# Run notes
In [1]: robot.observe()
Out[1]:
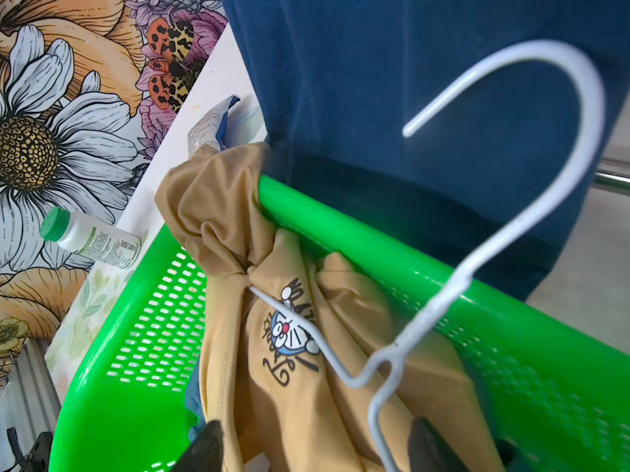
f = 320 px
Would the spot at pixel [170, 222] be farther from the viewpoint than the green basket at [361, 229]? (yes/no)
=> Yes
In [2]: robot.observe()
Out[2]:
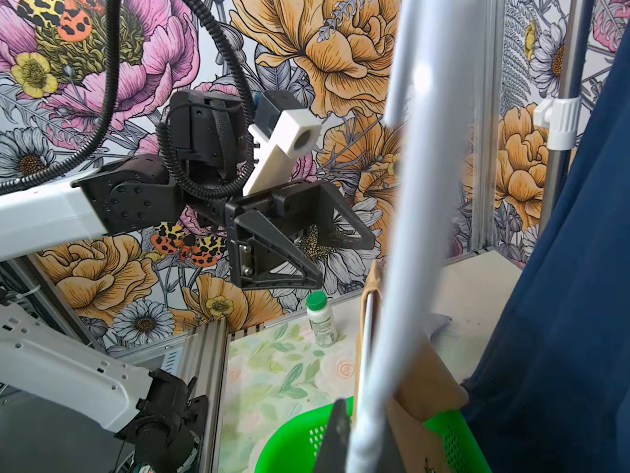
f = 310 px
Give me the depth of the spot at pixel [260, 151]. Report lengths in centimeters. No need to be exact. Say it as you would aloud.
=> Twenty-eight centimetres
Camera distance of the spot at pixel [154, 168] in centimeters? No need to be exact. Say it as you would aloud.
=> Thirty-four centimetres
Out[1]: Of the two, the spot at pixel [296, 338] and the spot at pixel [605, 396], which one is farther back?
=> The spot at pixel [296, 338]
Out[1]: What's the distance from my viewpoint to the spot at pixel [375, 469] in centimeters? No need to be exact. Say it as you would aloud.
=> Thirteen centimetres
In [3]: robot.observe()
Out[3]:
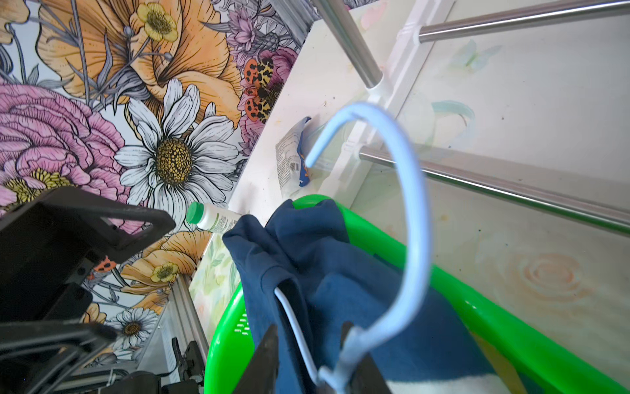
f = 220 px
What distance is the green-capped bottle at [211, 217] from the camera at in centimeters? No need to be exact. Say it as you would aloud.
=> Forty-two centimetres
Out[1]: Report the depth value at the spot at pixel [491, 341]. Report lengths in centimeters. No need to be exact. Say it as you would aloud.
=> Thirteen centimetres
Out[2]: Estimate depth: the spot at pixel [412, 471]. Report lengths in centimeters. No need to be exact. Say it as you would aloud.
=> Twenty-one centimetres
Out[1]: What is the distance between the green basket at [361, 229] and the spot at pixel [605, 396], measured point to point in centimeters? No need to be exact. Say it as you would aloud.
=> Eleven centimetres
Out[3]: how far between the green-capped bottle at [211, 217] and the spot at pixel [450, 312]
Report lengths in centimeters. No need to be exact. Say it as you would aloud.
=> Forty centimetres
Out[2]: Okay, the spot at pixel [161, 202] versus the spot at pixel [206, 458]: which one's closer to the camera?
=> The spot at pixel [161, 202]
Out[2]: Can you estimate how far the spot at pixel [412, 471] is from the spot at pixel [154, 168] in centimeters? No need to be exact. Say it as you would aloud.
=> Thirty-four centimetres
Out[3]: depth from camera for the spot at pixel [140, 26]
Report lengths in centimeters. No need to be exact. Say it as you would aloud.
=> Forty-one centimetres
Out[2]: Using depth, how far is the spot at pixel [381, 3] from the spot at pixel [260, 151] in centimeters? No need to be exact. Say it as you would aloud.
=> Forty-eight centimetres
